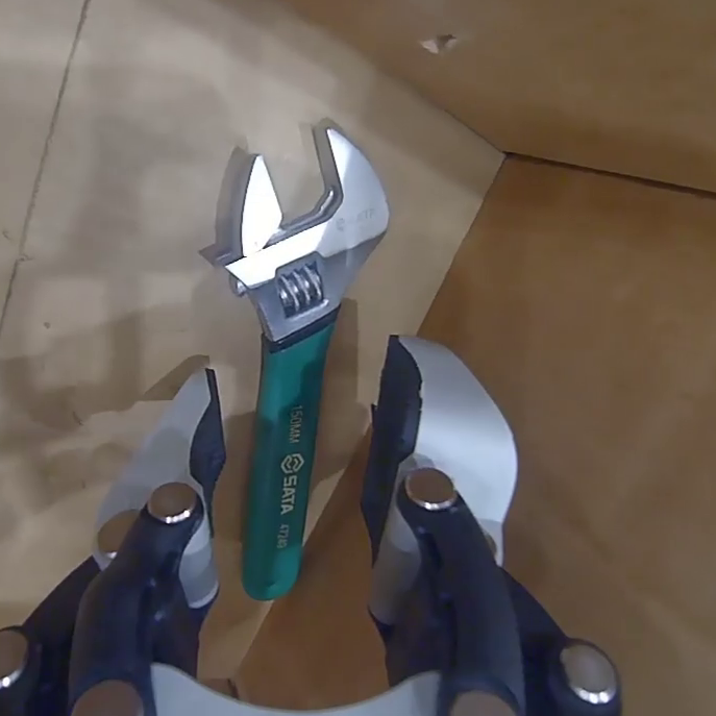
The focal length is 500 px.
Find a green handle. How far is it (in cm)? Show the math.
Pixel: (291, 371)
Opposite edges: (253, 449), (313, 458)
Span in the image = sqrt((313 - 253)^2 + (458 - 449)^2) = 61 px
Physical span ≈ 1.7 cm
Distance = focal length * physical span / span in the image = 500 * 1.7 / 61 = 13.9 cm
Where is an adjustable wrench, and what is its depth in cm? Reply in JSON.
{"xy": [296, 268], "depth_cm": 11.8}
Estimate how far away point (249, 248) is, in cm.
11.2
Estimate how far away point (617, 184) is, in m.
0.109
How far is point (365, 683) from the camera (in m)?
0.148
